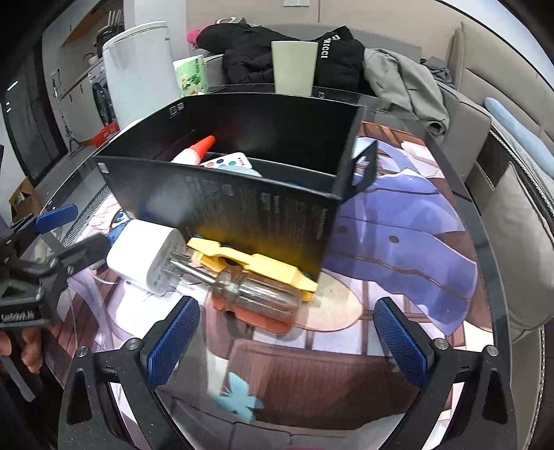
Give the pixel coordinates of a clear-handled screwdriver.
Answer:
(256, 298)

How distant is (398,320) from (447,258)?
96 mm

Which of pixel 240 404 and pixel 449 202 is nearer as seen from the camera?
pixel 240 404

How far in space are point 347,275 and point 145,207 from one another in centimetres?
14.1

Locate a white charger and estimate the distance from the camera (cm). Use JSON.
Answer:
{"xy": [145, 256], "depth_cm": 10.3}

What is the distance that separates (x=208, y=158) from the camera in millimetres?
206

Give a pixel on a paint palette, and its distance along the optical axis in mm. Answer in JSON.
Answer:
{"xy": [225, 161], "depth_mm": 190}

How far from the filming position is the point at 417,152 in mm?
237

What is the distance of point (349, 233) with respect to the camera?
0.15 meters

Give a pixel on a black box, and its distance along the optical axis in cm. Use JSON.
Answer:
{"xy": [249, 211], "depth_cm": 8.4}

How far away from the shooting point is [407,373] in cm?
6.4

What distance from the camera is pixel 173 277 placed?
12.1cm

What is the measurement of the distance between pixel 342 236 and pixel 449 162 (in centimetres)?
25.5

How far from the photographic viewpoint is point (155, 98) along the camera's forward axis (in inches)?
10.21

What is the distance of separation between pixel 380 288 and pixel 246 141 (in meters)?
0.17

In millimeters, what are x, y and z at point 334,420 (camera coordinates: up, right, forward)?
(-91, 24, 77)

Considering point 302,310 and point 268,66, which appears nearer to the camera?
point 302,310

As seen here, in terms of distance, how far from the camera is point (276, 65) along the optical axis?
0.29 metres

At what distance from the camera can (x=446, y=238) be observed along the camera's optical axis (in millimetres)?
147

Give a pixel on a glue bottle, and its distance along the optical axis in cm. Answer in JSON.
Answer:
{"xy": [194, 154], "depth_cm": 17.2}

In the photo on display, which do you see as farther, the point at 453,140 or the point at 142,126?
the point at 453,140

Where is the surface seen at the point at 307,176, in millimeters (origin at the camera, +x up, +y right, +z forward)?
(57, 19, 184)
